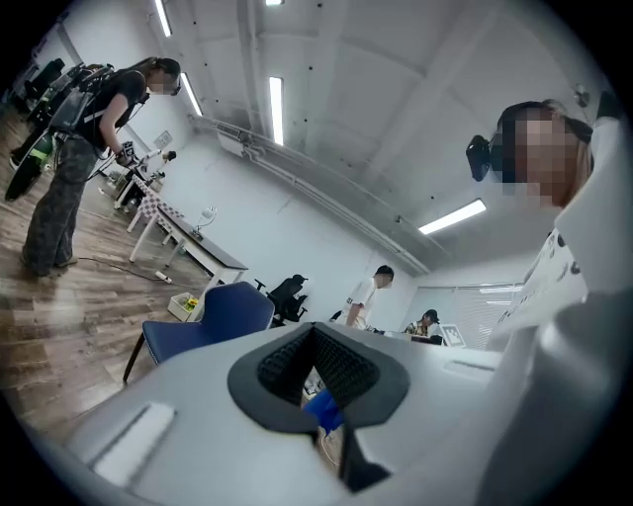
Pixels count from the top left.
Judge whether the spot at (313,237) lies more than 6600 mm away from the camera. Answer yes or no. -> No.
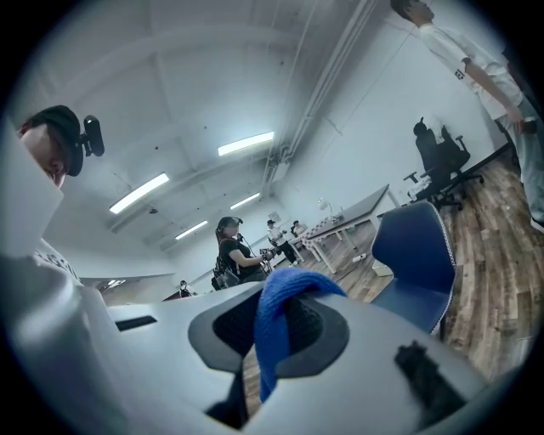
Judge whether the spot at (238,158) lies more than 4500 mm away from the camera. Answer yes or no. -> No.
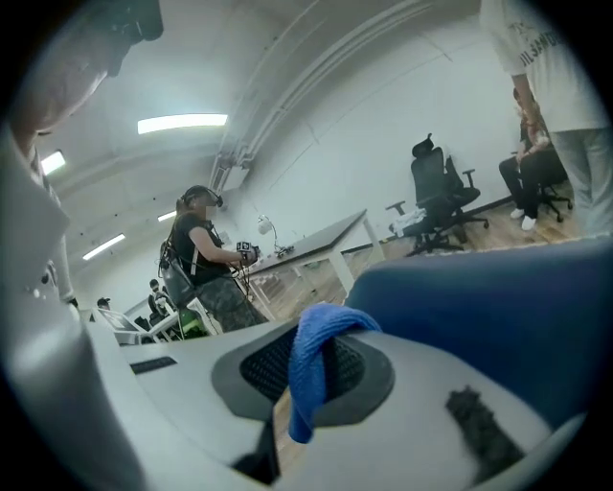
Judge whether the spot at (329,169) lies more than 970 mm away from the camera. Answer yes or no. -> Yes.
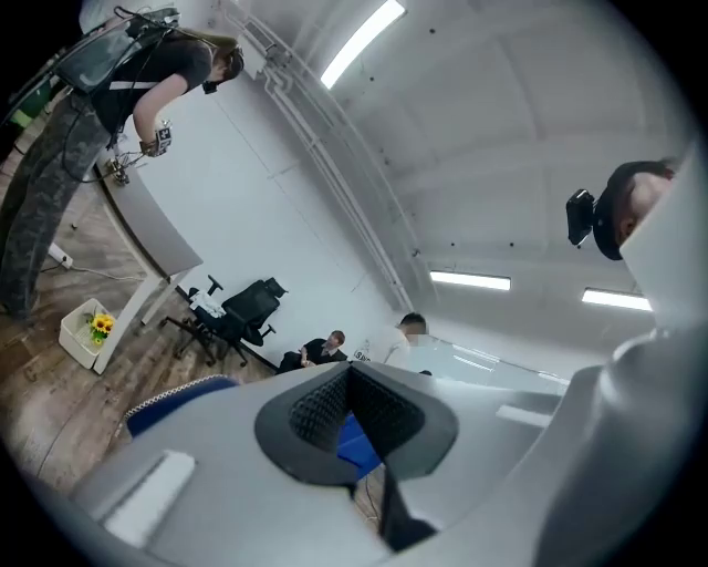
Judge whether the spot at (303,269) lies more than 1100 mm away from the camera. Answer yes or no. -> Yes.
